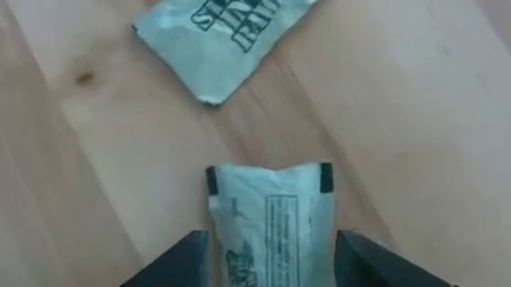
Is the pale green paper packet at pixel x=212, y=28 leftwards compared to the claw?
Yes.
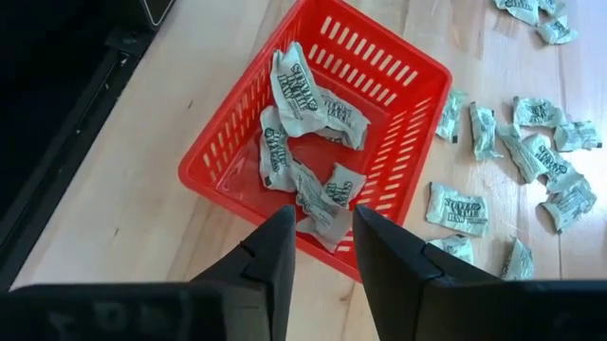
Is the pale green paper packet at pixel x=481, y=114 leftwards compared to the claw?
No.
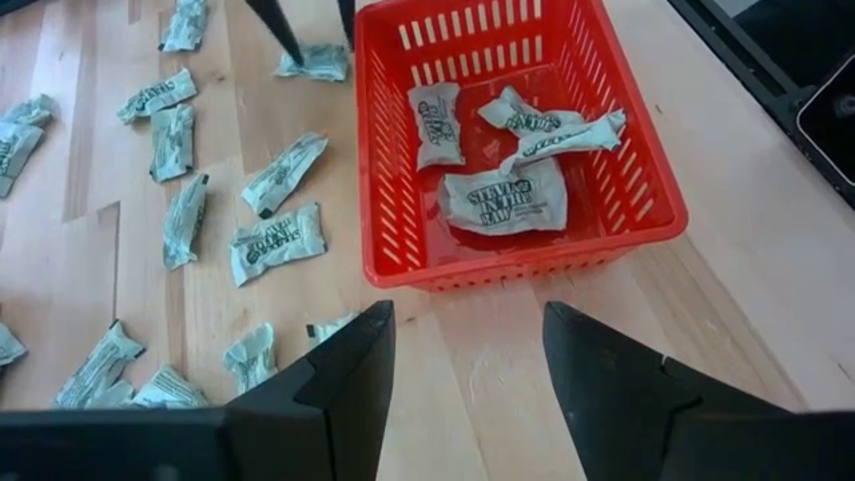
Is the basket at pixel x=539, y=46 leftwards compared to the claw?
No.
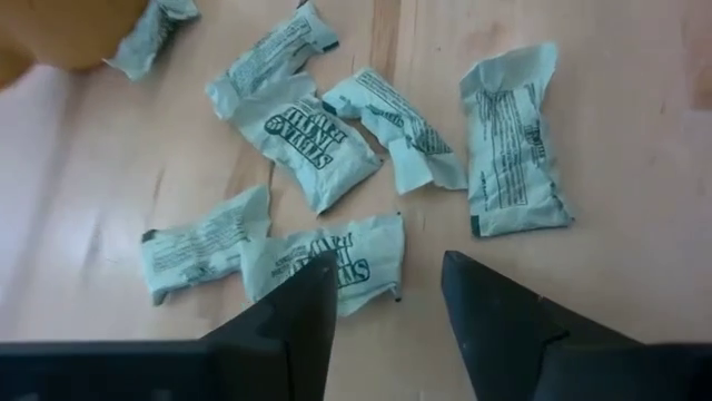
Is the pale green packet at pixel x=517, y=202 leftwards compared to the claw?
No.
